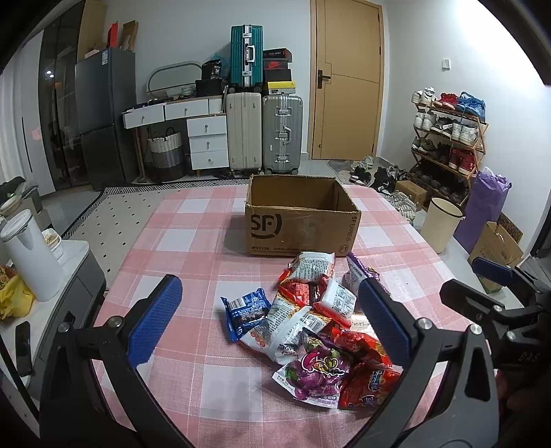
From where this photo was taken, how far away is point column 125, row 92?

155.9 cm

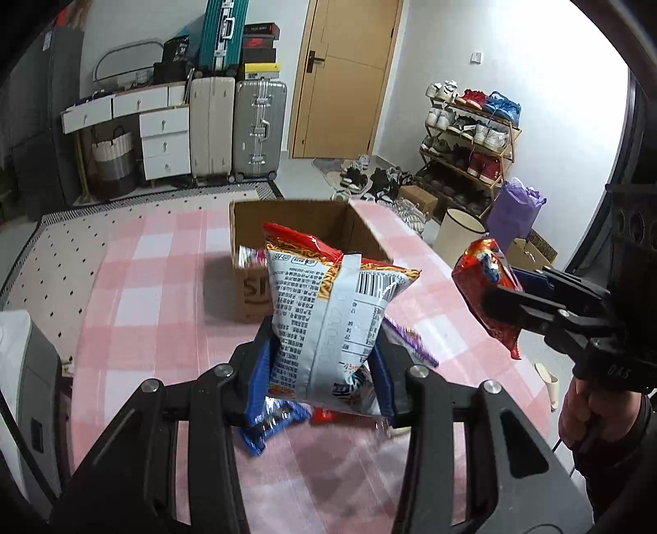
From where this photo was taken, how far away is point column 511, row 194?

120.5 cm

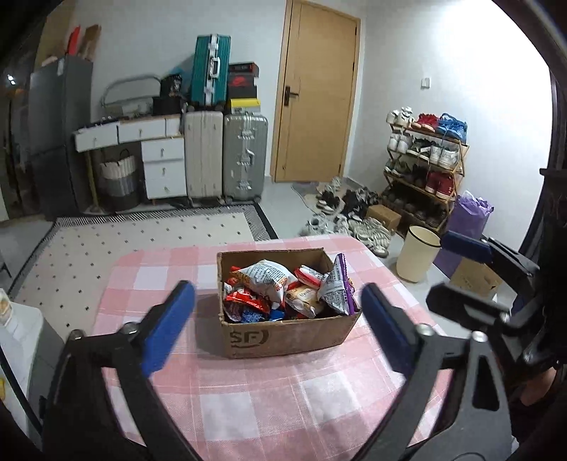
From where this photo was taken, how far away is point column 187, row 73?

147.0 cm

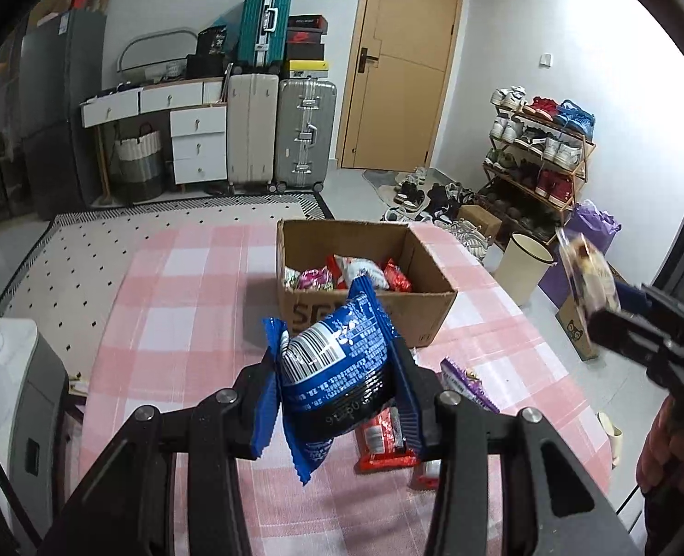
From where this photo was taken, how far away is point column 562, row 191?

124.0 cm

